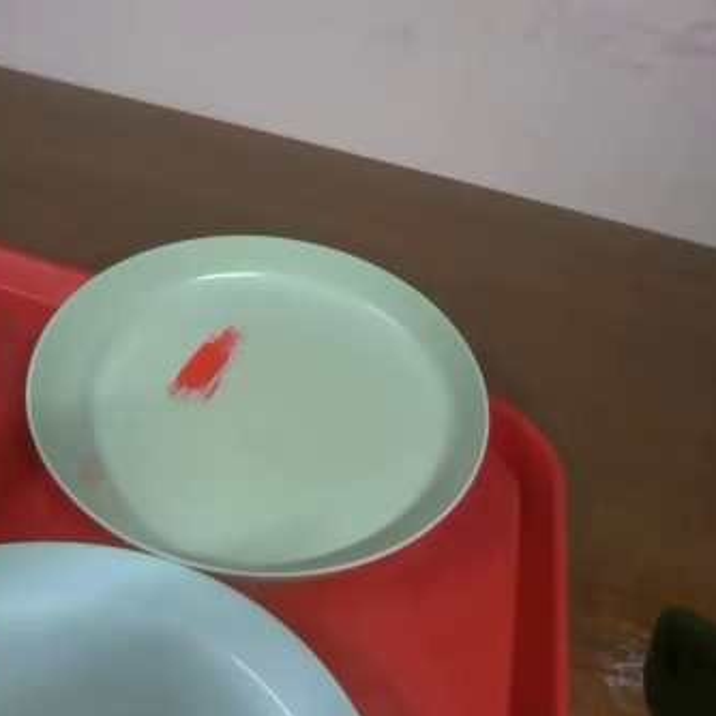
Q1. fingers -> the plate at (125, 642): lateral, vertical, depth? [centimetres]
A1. 5.8 cm to the left; 9.2 cm down; 9.0 cm forward

